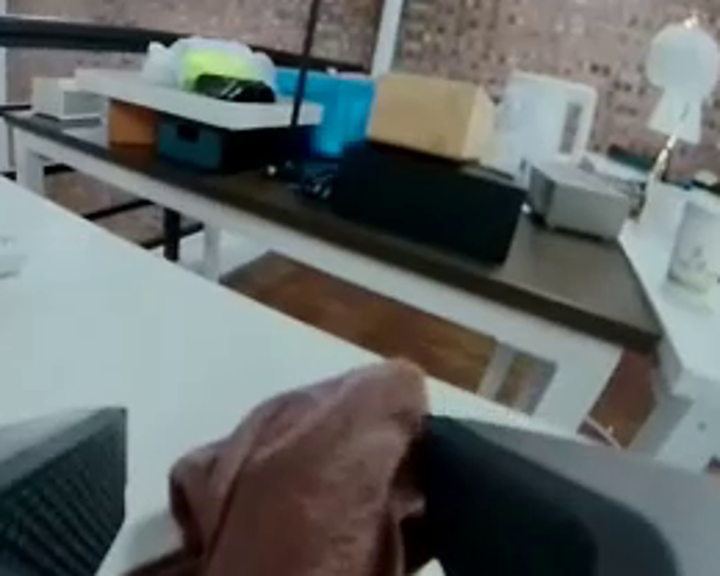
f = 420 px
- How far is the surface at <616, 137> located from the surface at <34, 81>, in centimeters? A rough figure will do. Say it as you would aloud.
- two hundred fifty-seven centimetres
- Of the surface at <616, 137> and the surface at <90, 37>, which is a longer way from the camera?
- the surface at <616, 137>
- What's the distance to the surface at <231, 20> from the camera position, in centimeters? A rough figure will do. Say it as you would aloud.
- two hundred sixty-four centimetres
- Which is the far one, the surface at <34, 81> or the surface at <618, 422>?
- the surface at <618, 422>
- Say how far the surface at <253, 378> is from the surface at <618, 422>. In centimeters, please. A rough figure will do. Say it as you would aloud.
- one hundred seventy-seven centimetres
